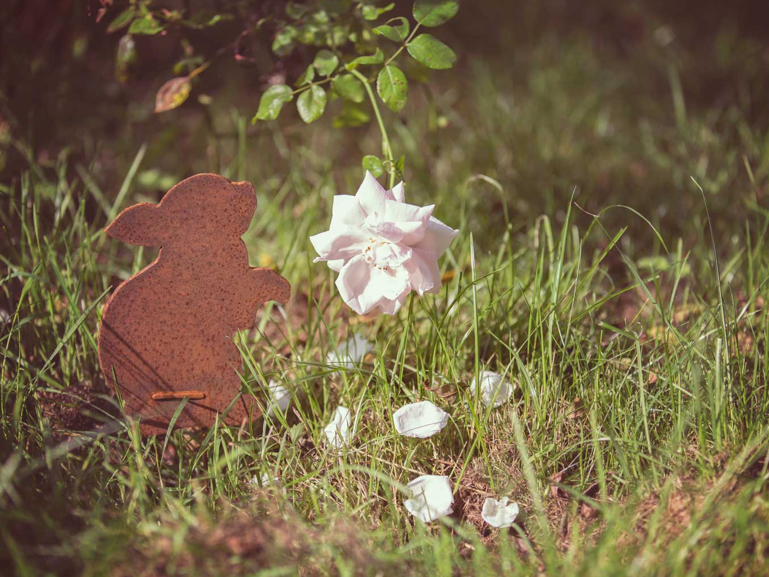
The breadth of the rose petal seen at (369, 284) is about 4 cm.
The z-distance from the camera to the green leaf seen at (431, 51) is 51 cm.
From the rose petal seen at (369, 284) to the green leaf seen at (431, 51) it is 14 cm.
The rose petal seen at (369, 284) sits 49 cm from the camera.
